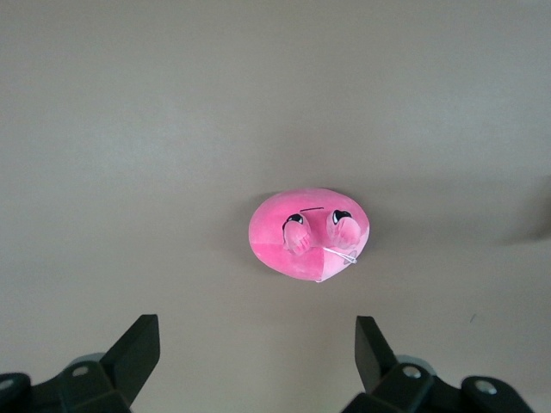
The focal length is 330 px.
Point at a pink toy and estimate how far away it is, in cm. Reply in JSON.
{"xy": [308, 232], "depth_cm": 42.6}
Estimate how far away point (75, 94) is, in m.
0.576
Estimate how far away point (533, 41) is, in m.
0.575
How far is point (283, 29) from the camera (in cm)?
56.6
